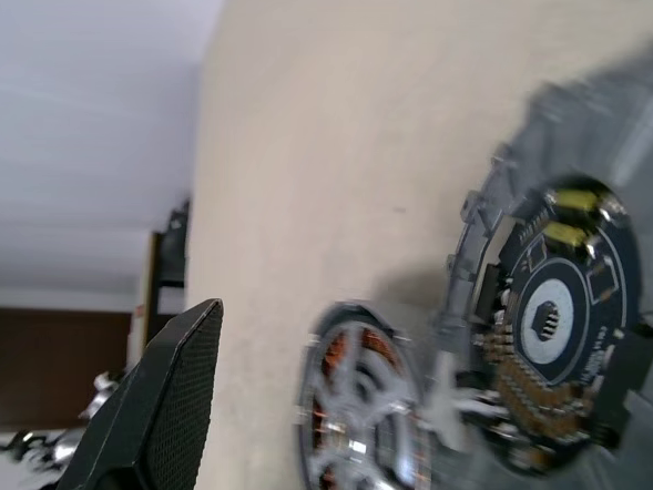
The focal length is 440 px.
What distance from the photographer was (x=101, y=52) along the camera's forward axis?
0.83 m

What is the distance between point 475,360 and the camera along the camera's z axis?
0.377 ft

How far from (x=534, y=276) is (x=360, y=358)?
0.07 metres

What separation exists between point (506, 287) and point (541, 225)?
0.060 feet

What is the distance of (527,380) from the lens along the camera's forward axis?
0.332ft

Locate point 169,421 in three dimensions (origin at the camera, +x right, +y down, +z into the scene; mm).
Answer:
(-25, 29, 69)

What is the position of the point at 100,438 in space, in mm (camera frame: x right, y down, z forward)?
(-34, 29, 64)

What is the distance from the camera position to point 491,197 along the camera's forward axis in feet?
0.38

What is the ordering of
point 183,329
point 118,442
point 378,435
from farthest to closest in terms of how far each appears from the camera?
point 378,435
point 183,329
point 118,442

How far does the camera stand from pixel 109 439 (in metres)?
0.06

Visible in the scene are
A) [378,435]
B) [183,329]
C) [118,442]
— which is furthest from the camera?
[378,435]

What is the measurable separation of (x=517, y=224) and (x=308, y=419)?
123 mm

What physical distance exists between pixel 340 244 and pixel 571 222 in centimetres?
16.5

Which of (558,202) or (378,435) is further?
(378,435)

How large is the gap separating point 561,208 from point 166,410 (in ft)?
0.29

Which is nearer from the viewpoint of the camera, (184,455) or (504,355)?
(184,455)

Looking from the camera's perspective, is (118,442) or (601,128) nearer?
(118,442)

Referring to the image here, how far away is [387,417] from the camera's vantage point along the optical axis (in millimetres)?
139

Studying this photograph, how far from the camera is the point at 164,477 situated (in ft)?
0.22

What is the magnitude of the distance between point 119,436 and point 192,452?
0.74 inches

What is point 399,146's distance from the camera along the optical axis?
207 mm

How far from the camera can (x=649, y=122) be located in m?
0.08

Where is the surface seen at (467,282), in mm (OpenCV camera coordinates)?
(38, 10, 121)
